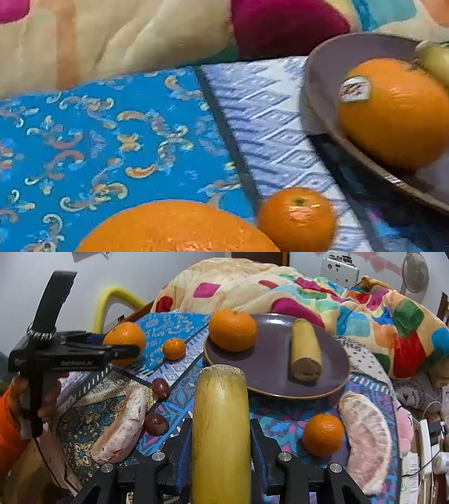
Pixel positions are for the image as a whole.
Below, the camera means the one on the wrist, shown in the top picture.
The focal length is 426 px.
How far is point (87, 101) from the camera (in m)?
0.243
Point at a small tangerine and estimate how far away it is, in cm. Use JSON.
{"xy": [297, 225], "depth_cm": 16.0}
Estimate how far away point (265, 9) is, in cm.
40.3
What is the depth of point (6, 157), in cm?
21.3
